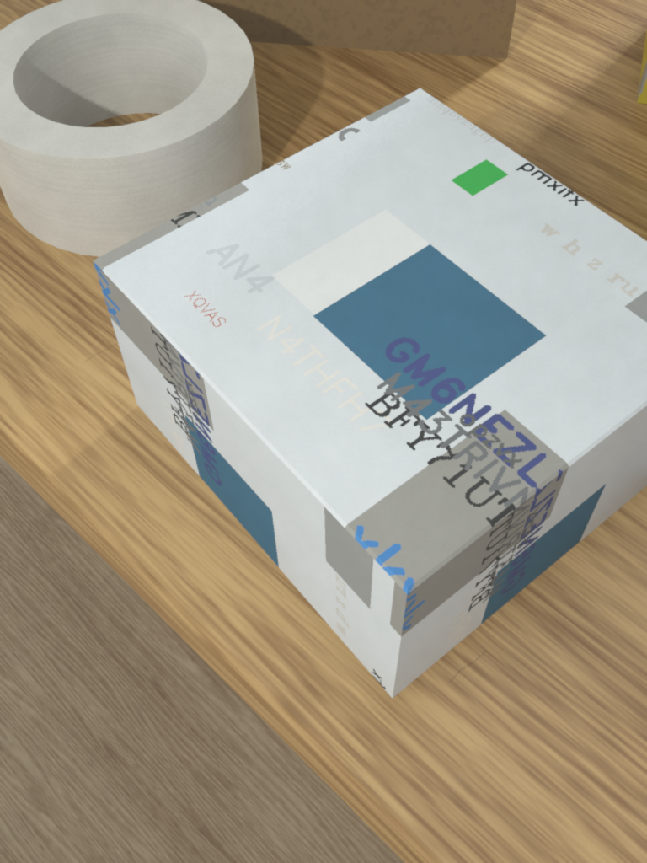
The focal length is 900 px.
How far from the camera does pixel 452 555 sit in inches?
8.01

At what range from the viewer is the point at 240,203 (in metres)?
0.272

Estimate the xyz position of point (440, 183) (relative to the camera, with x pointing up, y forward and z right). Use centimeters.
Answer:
(7.6, 27.6, 3.6)

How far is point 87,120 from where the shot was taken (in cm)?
40.7

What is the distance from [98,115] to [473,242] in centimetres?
22.6

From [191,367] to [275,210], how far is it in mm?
62

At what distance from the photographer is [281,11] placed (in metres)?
0.431

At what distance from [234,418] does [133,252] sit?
65 millimetres

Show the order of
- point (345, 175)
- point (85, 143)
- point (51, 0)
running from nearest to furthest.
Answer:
point (345, 175), point (85, 143), point (51, 0)

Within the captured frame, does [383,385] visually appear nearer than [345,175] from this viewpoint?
Yes

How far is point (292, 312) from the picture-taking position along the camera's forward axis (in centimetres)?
24.6

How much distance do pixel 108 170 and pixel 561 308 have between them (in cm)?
17.5

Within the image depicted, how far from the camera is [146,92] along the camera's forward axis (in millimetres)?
405

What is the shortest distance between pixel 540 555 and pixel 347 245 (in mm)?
106

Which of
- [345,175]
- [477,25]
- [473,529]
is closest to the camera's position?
[473,529]

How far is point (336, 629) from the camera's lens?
0.264 m

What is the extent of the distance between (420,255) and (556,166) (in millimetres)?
162

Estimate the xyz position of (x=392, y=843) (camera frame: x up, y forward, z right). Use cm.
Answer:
(-11.6, 25.3, 1.9)

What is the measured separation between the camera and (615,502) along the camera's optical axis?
0.918 ft

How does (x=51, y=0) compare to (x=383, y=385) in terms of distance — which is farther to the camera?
(x=51, y=0)

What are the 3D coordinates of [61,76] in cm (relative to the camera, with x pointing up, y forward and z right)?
(15.1, 38.4, -11.2)

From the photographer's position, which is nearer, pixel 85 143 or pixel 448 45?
pixel 85 143

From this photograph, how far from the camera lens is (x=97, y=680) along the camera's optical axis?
3.984 feet
